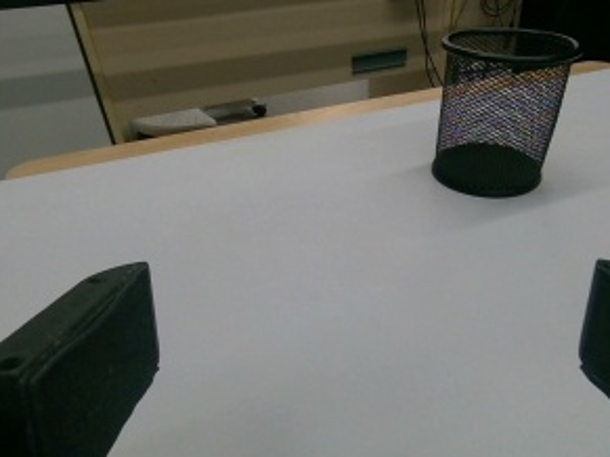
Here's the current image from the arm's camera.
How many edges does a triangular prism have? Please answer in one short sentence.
A triangular prism has nine edges.

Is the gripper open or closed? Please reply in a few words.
The gripper is open.

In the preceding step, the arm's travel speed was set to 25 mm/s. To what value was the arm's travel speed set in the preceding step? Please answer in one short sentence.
The arm's travel speed was set to 25 mm/s.

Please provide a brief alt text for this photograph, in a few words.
Black mesh holder on a white surface

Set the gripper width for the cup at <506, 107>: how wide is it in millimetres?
77

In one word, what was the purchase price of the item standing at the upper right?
Indeterminable

